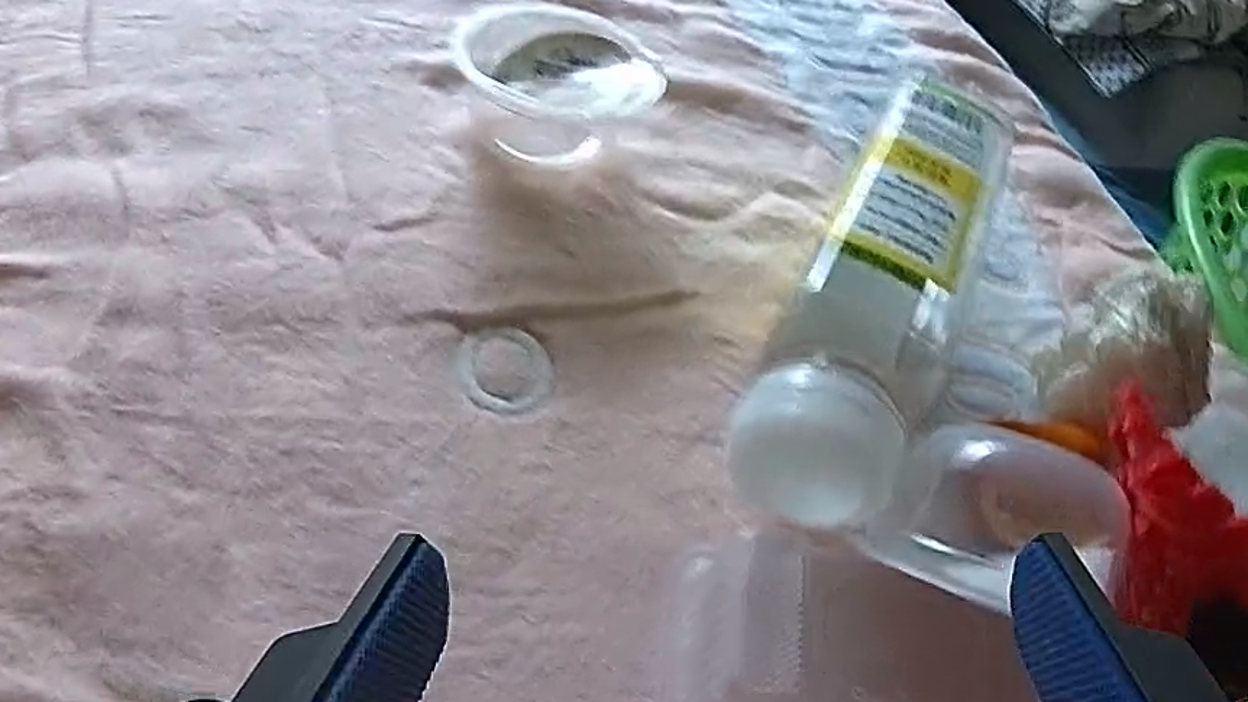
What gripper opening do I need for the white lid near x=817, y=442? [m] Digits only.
0.039
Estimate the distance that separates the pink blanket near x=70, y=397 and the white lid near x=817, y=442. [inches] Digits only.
7.3
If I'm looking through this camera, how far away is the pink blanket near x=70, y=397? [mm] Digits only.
181
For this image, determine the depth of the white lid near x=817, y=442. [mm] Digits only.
195
